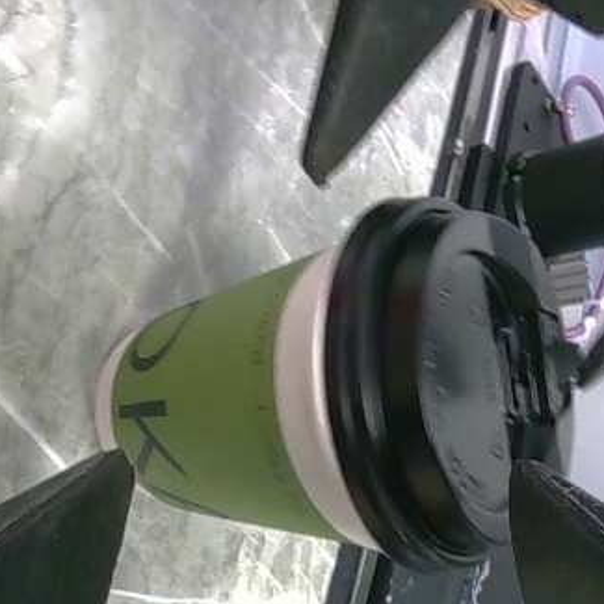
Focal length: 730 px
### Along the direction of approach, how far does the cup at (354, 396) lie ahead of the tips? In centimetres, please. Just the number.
0.7

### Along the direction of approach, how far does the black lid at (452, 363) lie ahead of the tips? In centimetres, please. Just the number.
2.1

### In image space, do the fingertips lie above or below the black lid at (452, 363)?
below

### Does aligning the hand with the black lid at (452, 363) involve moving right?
yes

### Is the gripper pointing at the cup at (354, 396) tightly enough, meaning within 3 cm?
yes

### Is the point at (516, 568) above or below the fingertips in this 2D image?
below

